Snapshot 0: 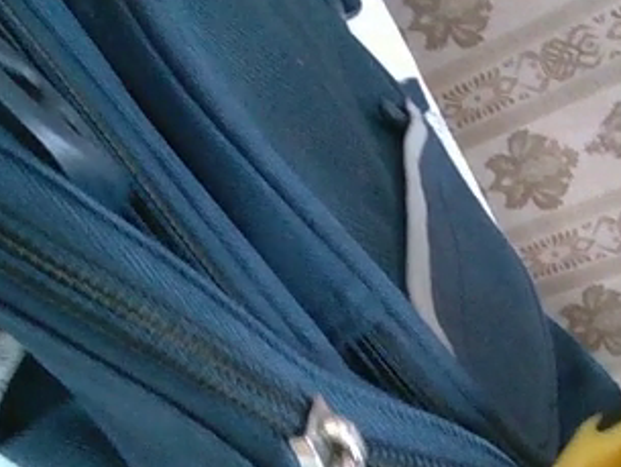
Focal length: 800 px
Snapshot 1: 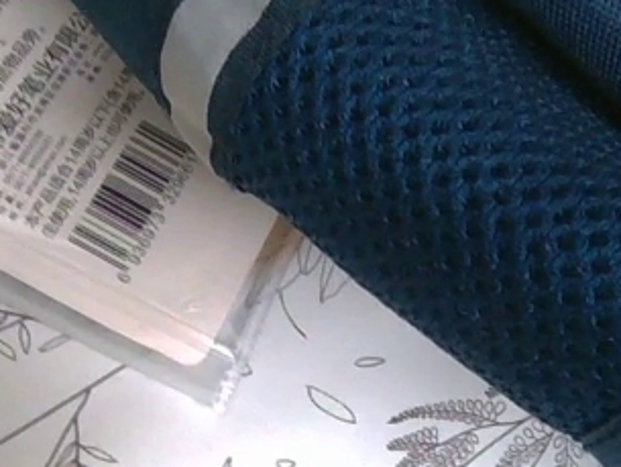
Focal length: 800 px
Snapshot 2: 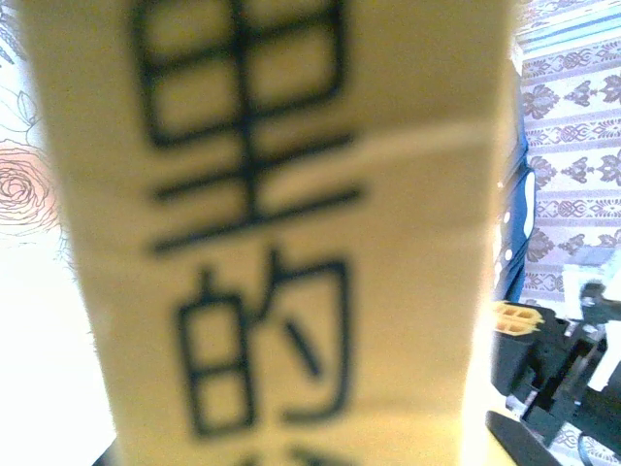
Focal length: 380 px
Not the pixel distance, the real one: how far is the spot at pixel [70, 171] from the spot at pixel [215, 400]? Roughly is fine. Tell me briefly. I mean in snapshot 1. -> Somewhere around 2 inches.
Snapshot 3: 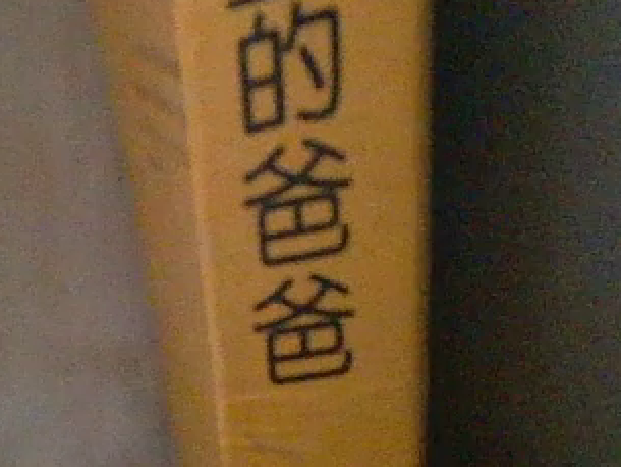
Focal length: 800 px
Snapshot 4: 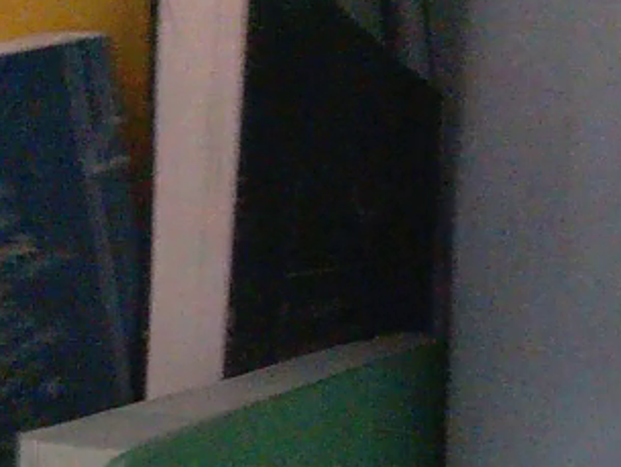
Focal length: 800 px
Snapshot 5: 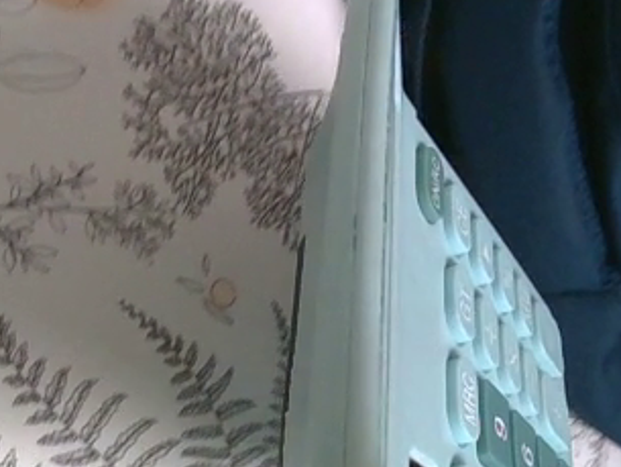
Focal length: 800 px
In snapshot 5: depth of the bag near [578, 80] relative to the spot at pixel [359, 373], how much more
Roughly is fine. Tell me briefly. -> Something like 5 inches.
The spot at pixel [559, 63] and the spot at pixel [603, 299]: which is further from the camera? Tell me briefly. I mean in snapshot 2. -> The spot at pixel [559, 63] is the farther one.
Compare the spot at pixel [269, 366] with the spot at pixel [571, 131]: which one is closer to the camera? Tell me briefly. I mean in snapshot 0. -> The spot at pixel [269, 366] is nearer.
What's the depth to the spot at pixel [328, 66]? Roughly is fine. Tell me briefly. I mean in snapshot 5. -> Roughly 9 inches.
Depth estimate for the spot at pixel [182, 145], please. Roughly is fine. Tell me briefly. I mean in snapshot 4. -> The spot at pixel [182, 145] sits about 4 inches away.
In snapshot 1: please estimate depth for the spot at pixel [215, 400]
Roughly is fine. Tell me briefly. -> Its depth is about 7 inches.
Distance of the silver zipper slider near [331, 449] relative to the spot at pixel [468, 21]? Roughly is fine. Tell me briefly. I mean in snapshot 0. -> They're about 21 inches apart.
